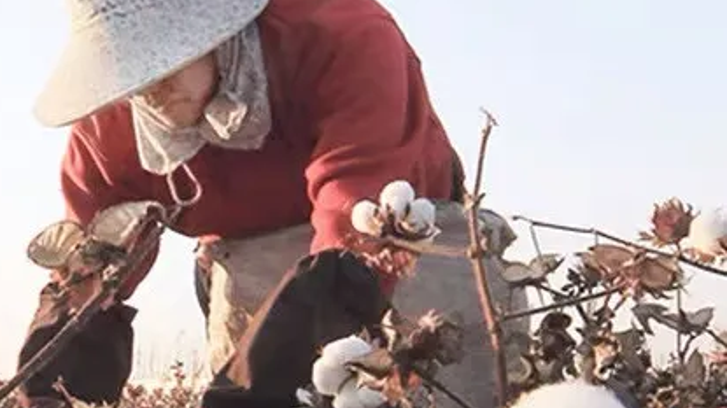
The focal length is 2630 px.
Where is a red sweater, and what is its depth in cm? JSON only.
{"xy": [310, 135], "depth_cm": 323.5}
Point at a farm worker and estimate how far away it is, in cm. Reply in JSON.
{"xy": [242, 174], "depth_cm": 331.8}
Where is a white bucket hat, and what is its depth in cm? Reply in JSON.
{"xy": [144, 2], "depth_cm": 307.1}
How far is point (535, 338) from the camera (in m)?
2.547
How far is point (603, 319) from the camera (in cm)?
243.3
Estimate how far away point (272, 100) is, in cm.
320.4
